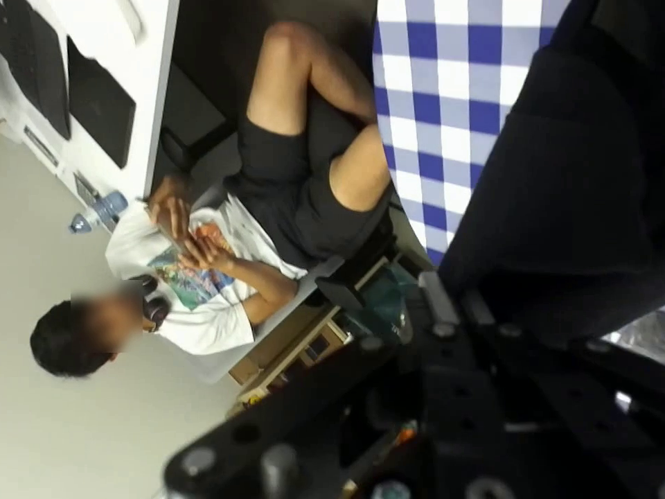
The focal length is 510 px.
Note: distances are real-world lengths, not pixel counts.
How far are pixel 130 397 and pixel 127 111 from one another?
0.94 metres

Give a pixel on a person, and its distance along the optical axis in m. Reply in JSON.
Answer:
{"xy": [219, 257], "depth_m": 1.338}

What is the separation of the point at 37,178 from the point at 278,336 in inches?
40.87

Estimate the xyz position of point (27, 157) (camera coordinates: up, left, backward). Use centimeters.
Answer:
(33.4, 110.6, -188.9)

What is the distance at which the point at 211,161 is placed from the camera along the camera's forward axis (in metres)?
1.59

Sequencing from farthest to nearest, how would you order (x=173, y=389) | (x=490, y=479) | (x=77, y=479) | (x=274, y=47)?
(x=173, y=389)
(x=77, y=479)
(x=274, y=47)
(x=490, y=479)

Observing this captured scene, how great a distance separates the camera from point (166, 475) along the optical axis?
81 mm

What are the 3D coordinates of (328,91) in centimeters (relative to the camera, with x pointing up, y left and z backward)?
(39.3, 0.9, -126.3)

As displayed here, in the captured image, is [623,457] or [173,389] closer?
[623,457]

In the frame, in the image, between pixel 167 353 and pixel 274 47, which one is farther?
pixel 167 353

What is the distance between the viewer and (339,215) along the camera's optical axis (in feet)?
4.20

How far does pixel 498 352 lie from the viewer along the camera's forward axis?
118 millimetres

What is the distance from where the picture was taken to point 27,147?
1.91 metres

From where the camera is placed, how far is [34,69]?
59.38 inches

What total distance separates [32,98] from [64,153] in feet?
0.73

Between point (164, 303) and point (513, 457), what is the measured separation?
60.58 inches

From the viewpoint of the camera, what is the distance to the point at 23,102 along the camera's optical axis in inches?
68.80

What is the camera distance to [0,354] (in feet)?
5.23
